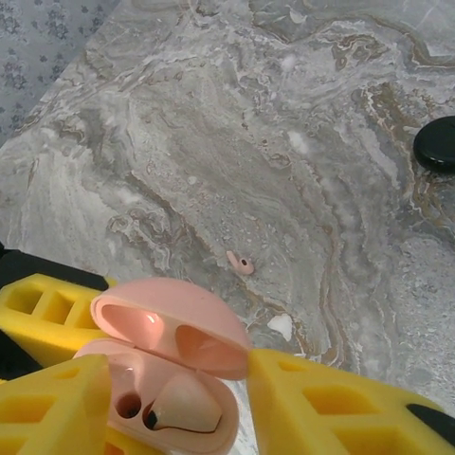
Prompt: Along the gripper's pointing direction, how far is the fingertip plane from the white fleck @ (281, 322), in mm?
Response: 168 mm

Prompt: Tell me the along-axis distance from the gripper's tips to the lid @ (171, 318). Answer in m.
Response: 0.008 m

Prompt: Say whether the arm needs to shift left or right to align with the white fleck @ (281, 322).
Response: right

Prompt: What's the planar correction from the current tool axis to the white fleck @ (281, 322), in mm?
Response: right: 86 mm, down: 129 mm

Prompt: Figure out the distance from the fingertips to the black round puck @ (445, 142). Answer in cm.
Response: 30.1 cm

